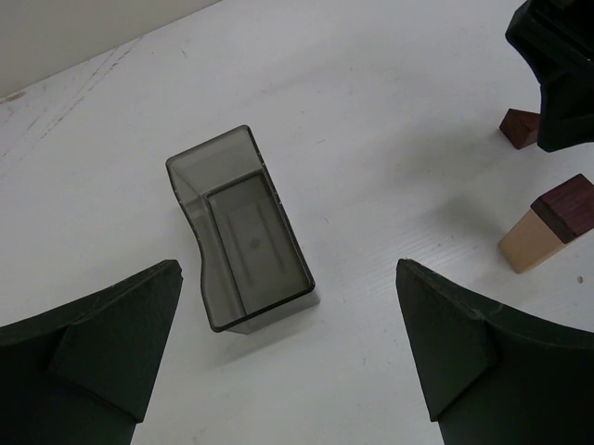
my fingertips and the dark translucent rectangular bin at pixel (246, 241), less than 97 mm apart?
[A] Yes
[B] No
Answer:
[B]
